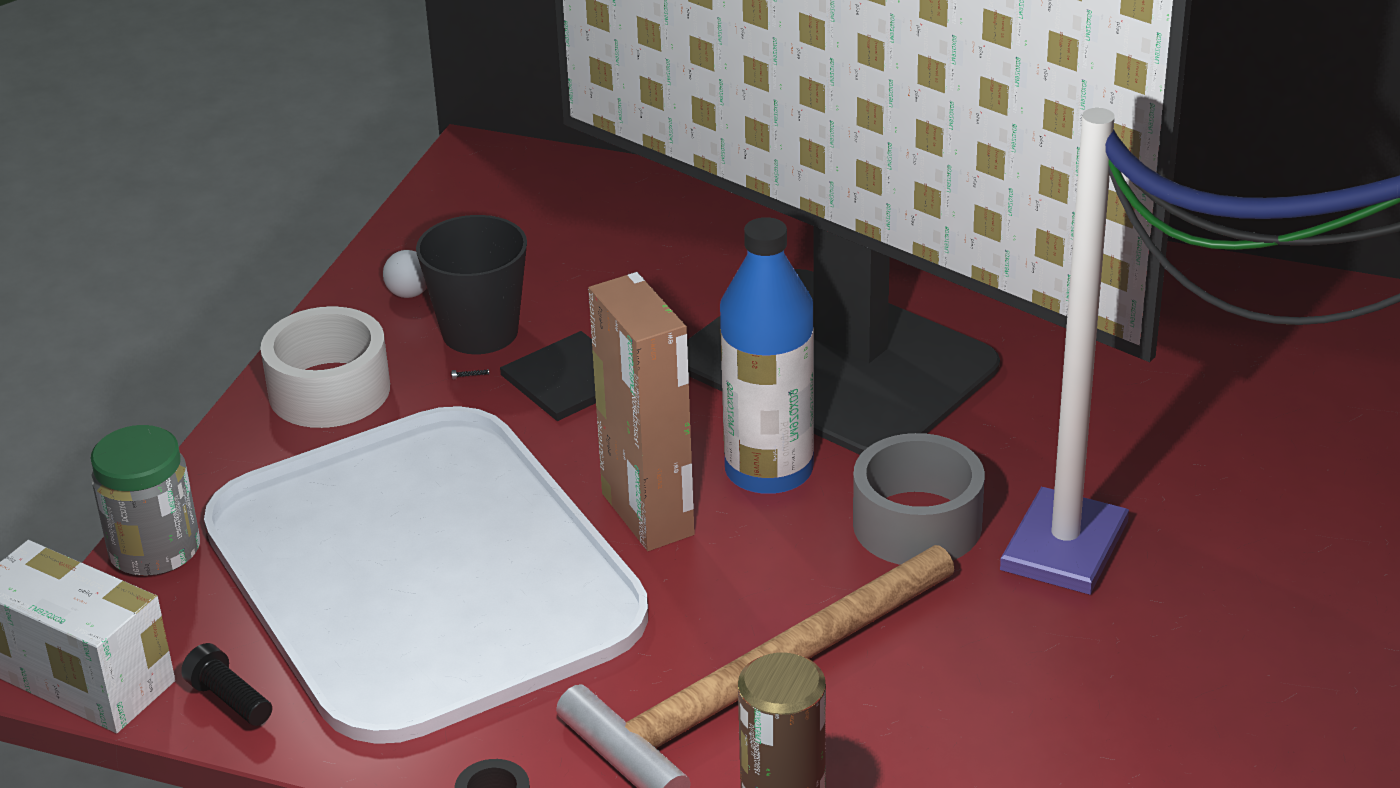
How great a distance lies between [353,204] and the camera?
140.08 inches

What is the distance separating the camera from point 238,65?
3895 mm

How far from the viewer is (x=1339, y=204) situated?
1530 mm

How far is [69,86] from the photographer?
385.6cm

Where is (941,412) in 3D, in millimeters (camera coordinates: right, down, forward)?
(186, 14, 1909)

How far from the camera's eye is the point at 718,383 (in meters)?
1.949

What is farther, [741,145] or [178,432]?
[178,432]

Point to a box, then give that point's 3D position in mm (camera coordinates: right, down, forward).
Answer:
(642, 409), at (-40, 11, 1724)

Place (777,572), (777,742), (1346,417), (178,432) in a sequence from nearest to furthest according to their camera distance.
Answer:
(777,742)
(777,572)
(1346,417)
(178,432)

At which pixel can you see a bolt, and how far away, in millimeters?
(224, 683), 1669 millimeters

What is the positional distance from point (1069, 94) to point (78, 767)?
1474mm

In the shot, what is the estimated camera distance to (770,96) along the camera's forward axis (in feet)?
6.140

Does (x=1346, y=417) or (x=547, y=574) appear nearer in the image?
(x=547, y=574)

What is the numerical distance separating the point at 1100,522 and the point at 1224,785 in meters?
0.253

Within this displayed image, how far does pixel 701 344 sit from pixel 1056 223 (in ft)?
1.166

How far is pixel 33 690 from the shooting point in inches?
66.71

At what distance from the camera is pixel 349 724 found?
5.410ft

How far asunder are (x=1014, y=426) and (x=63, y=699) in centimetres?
73.3

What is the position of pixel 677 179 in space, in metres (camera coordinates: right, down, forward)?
(-0.020, -0.191, 2.209)
